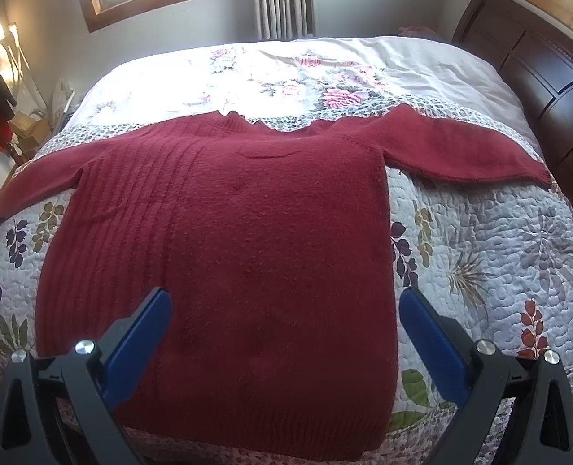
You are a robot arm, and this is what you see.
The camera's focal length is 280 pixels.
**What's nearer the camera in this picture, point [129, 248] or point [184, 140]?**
It's point [129, 248].

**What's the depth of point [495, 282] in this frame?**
It's 13 in away.

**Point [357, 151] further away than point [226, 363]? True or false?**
true

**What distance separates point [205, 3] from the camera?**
Roughly 52 in.

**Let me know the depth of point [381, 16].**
Estimated at 53 in.

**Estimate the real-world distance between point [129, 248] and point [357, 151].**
About 12 in apart.

